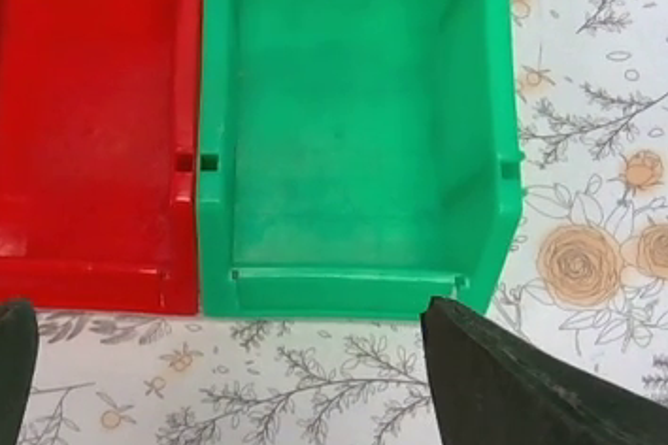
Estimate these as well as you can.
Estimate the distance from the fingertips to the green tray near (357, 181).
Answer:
Looks like 8.6 in.
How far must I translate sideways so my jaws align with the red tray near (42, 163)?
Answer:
3.7 in to the left or so.
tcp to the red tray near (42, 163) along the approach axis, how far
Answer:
That'd be 6.9 in.
